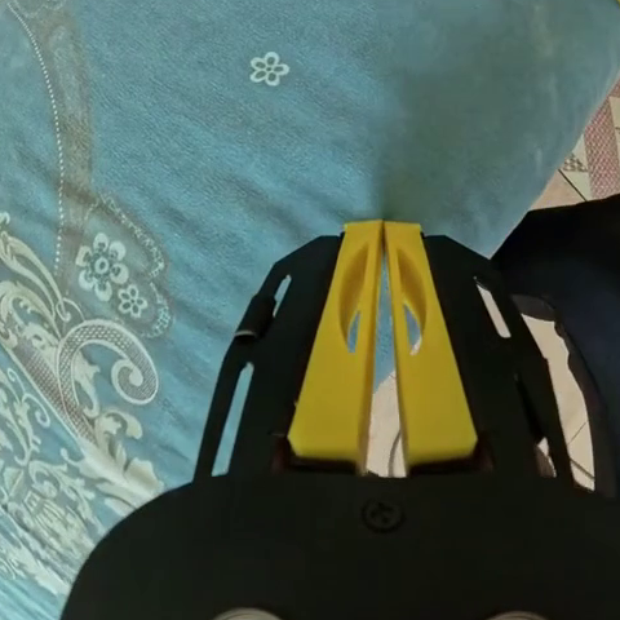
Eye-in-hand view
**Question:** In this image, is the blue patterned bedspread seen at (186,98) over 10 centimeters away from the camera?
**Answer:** yes

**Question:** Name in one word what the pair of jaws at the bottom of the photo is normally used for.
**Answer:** Gripping

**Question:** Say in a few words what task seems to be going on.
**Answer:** Handling a patterned cloth with a gripper.

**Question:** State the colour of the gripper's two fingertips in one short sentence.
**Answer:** The gripper's fingertips are yellow.

